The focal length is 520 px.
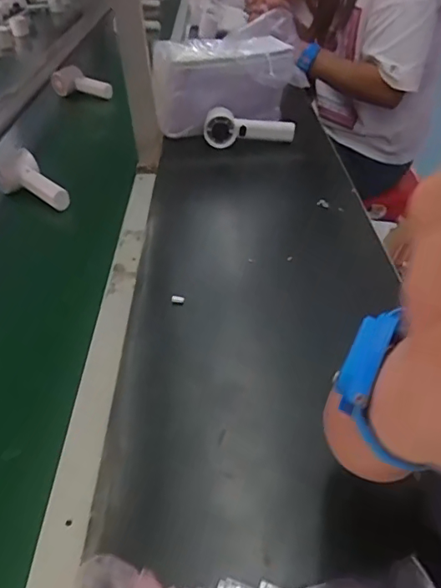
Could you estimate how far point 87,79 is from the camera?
111.3 centimetres

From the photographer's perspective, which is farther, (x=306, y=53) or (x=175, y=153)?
(x=306, y=53)

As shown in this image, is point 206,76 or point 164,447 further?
point 206,76

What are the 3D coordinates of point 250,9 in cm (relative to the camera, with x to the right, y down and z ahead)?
(6.4, -61.7, 111.4)

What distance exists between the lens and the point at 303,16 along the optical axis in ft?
4.026

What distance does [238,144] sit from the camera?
2.871ft

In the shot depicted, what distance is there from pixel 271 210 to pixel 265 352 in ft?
1.131

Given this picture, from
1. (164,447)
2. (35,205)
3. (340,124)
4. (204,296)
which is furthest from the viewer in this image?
(340,124)

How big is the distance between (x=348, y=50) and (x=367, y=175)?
28.5 cm

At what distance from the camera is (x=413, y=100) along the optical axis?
1035mm

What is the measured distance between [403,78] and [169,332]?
0.746 metres

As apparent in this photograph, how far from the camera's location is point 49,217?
738 mm

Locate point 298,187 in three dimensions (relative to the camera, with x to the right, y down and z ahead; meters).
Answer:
(0.131, -0.179, 0.871)

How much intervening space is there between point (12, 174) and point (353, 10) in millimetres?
746

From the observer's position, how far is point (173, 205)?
0.739 meters

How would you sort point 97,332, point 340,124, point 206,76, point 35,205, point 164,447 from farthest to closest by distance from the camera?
point 340,124 > point 206,76 > point 35,205 > point 97,332 > point 164,447

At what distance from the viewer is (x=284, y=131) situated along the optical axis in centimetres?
87.4

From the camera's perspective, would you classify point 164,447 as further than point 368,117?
No

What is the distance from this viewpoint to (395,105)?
3.422 ft

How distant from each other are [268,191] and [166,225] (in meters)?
0.238

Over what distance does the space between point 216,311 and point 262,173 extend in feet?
1.169

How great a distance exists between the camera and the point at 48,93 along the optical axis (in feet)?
3.790

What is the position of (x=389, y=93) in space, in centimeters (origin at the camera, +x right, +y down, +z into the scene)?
(33.0, -39.2, 100.9)
